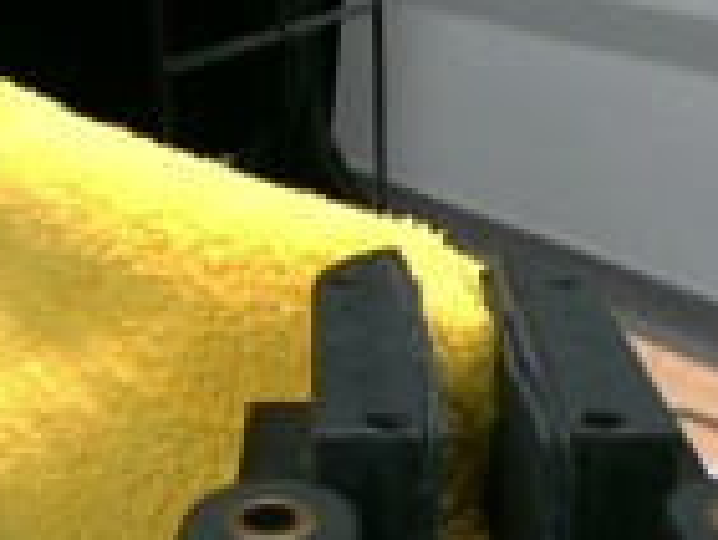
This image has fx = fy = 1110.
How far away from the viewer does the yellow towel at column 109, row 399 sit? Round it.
It's 14 centimeters away.

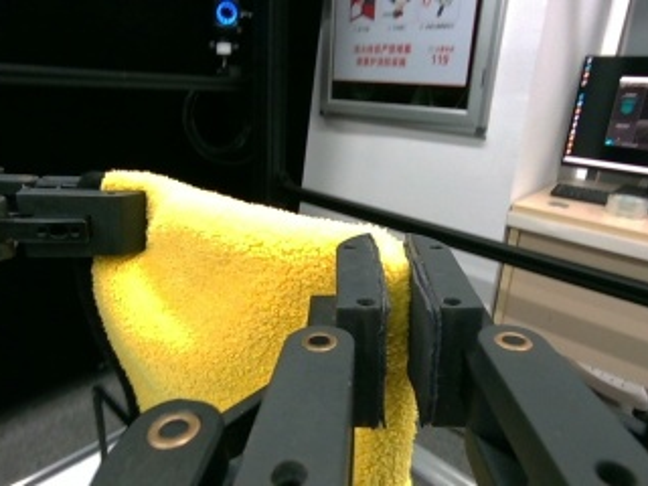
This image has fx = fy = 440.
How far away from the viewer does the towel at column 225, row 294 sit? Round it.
It's 16 centimeters away.

